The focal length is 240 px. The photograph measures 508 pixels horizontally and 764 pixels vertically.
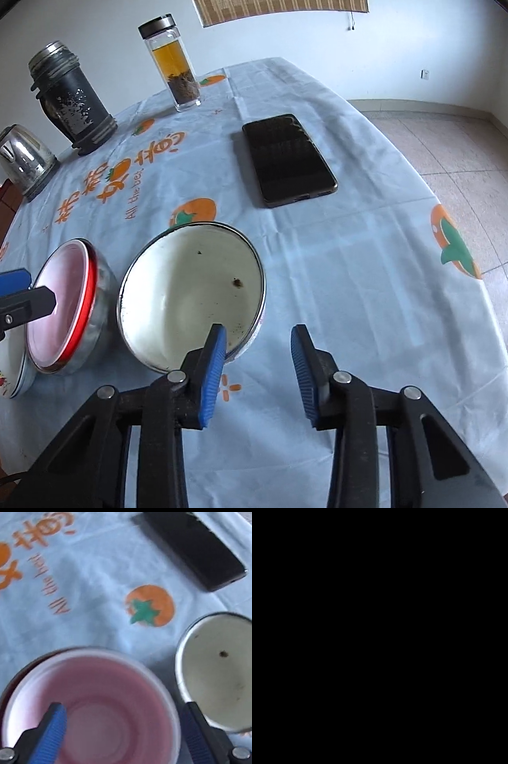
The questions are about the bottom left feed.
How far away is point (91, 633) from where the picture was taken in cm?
23.9

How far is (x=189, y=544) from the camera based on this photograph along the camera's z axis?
0.956ft

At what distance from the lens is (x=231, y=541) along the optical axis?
0.310 m

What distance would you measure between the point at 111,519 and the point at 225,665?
250 millimetres

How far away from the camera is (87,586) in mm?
262

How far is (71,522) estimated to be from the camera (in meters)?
0.308

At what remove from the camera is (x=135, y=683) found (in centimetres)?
16.2

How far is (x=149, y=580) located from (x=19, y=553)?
0.176 metres

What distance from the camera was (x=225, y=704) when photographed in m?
0.215

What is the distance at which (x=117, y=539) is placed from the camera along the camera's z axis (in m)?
0.296

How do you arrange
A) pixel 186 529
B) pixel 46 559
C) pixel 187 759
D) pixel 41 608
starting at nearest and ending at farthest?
pixel 187 759 → pixel 41 608 → pixel 46 559 → pixel 186 529

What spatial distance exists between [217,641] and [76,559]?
0.190m

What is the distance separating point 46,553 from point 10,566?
50 millimetres

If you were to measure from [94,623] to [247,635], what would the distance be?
153mm

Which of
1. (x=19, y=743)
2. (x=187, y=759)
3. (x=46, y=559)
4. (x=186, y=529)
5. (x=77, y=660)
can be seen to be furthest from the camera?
(x=186, y=529)

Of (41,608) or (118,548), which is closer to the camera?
(41,608)

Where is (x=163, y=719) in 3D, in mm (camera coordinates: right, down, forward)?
(25, 54, 151)

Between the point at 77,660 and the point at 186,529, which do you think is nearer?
the point at 77,660

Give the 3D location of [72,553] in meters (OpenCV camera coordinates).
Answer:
(-0.068, -0.107, 0.283)

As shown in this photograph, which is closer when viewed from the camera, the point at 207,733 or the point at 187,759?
the point at 207,733

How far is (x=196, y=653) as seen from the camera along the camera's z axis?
0.752ft

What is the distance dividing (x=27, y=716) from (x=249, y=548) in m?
0.354

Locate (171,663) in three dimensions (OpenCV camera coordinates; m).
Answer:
(0.045, 0.025, 0.229)
